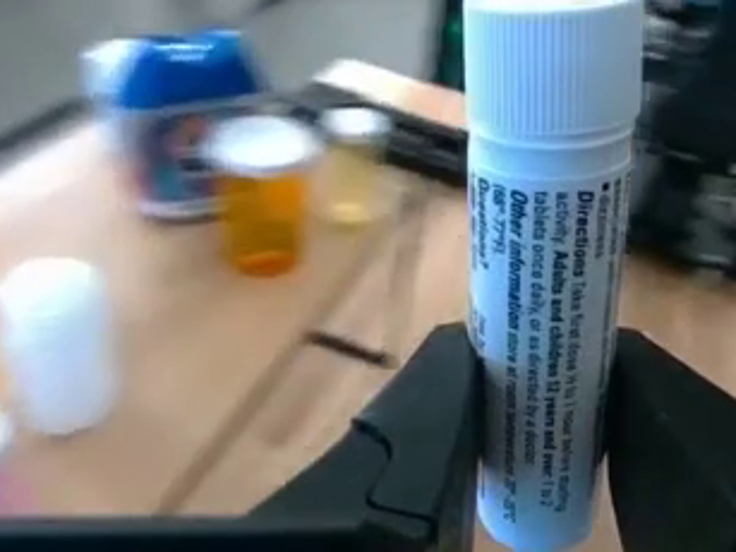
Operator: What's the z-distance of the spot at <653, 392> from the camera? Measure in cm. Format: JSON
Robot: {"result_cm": 8.1}
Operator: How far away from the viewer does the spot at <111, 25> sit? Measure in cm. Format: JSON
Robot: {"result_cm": 283.2}
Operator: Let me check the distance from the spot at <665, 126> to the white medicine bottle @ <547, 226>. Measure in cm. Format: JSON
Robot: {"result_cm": 58.4}
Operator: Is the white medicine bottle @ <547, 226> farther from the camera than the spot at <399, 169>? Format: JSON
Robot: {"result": false}
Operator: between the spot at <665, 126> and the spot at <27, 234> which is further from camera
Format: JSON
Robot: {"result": "spot at <665, 126>"}
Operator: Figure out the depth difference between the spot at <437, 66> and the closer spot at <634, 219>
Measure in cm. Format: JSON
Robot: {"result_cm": 156.2}
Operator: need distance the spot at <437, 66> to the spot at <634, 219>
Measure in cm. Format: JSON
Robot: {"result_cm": 166.0}
